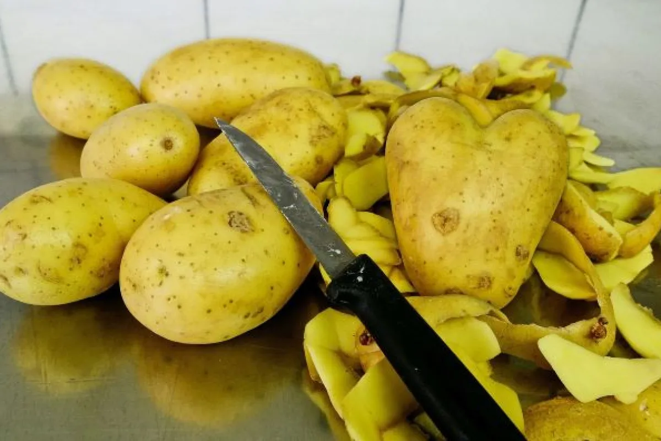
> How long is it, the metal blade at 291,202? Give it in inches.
It measures roughly 3.3 in.
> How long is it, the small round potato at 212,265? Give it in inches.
It measures roughly 3.5 in.
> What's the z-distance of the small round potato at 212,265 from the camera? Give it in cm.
It's about 41.6 cm away.
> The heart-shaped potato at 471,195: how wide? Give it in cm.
The heart-shaped potato at 471,195: about 7.8 cm.
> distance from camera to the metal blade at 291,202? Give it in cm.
The depth is 44.2 cm.
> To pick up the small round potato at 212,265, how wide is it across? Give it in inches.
2.4 in wide.
